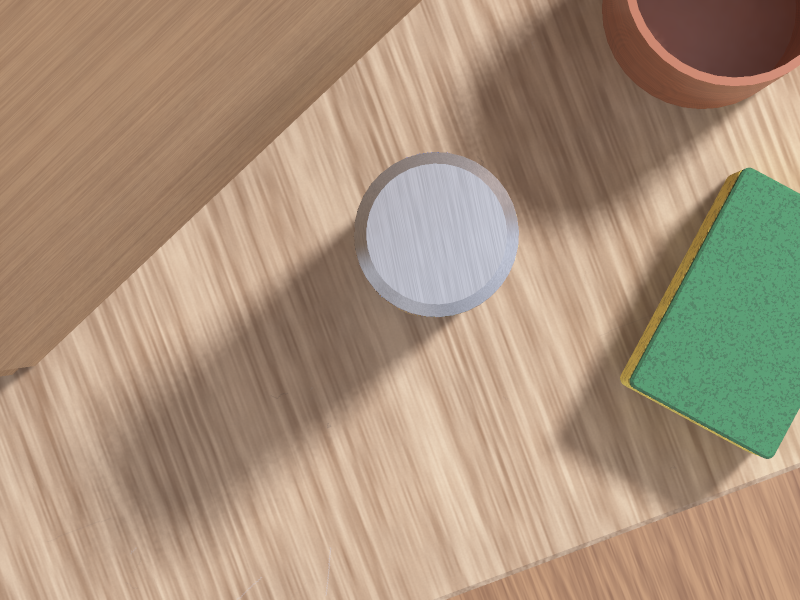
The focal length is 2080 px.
As far as I can tell, the surface at (754, 217) is 759 mm from the camera.
Depth-wise, the surface at (456, 318) exceeds the can located at (436, 234) by 134 mm.
The estimated distance from the sponge located at (731, 320) to the can located at (436, 234) is 147 mm.
From where the picture was taken, the sponge located at (731, 320) is about 759 mm away.
The Euclidean distance from the surface at (390, 480) to the surface at (456, 318) measures 67 mm.
The camera sees the surface at (226, 157) at a depth of 730 mm.
The real-world distance between the surface at (226, 157) and the surface at (242, 142) is approximately 8 mm.
As the crow flies, the surface at (754, 217) to the surface at (327, 157) is 164 mm.
